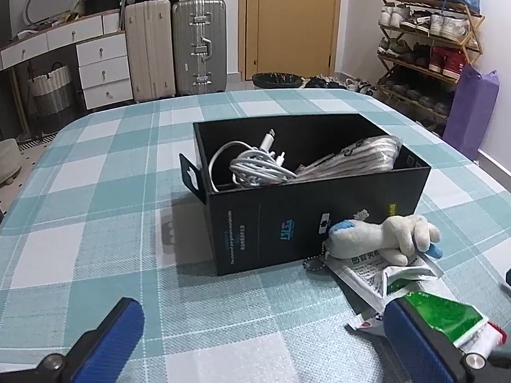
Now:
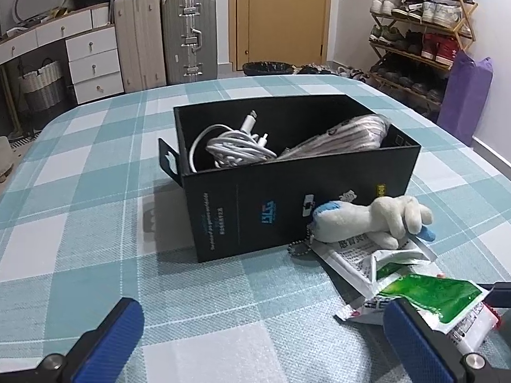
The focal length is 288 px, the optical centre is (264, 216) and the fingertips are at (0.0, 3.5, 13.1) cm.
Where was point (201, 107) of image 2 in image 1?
[220, 124]
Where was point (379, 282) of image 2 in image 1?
[389, 296]
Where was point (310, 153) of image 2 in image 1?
[326, 172]
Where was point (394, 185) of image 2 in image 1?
[405, 204]
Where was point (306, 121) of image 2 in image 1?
[321, 139]
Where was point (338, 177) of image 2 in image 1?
[352, 197]
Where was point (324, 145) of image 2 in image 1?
[340, 165]
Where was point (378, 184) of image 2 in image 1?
[390, 203]
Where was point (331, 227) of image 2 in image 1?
[345, 245]
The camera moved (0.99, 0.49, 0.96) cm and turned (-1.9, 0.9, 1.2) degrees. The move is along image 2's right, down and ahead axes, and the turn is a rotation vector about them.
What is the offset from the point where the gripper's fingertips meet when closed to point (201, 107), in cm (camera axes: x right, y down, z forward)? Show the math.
Match in image 1: (220, 124)
Lens distortion: too large to triangulate
Depth ≈ 24.0 cm
Right of the camera ≈ -5.7 cm
Down from the camera ≈ -9.7 cm
From the fingertips = (right, down, depth) − fingertips = (-5.7, -9.7, 24.0) − (0.0, 3.5, 13.1) = (-5.7, -13.2, 10.9) cm
Is that point where the fingertips would close? no
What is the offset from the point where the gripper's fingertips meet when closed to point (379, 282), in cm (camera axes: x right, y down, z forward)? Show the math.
Match in image 1: (389, 296)
Lens distortion: too large to triangulate
Depth ≈ 17.7 cm
Right of the camera ≈ 7.6 cm
Down from the camera ≈ 4.4 cm
From the fingertips = (right, down, depth) − fingertips = (7.6, 4.4, 17.7) − (0.0, 3.5, 13.1) = (7.6, 0.9, 4.6) cm
Is that point where the fingertips would close? no
